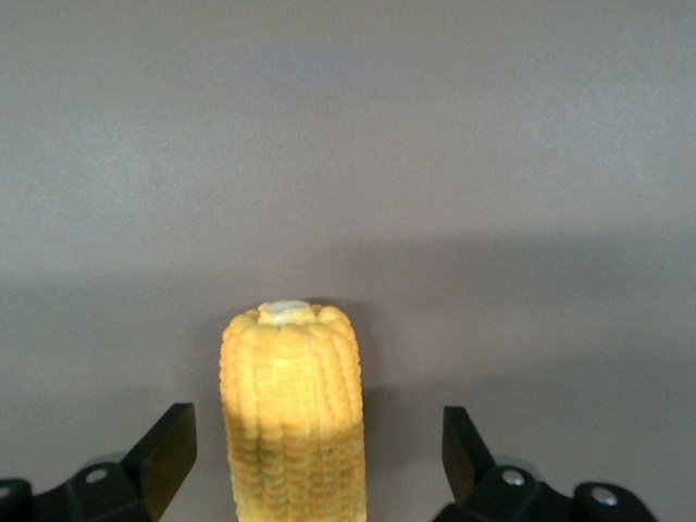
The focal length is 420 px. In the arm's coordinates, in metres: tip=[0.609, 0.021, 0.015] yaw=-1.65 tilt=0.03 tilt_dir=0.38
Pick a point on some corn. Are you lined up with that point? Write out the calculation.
Corn: at (290, 392)
Spot straight below the gripper: (323, 415)
Offset right in the image ≈ -0.008 m
Offset up in the image ≈ 0.020 m
Image right, in the arm's axes = (cos(yaw), sin(yaw)) = (cos(-1.65), sin(-1.65)) = (-0.079, -0.997)
Image up, in the arm's axes = (-sin(yaw), cos(yaw)) = (0.997, -0.079)
Move = offset right × image right + offset up × image up = -0.008 × (-0.079, -0.997) + 0.020 × (0.997, -0.079) = (0.021, 0.006) m
Target = tip + move = (0.609, 0.021) + (0.021, 0.006) = (0.630, 0.027) m
Distance to move = √(0.021² + 0.006²) = 0.022 m
Lined up (within 0.02 m)? 0.022 ≥ 0.02, so no
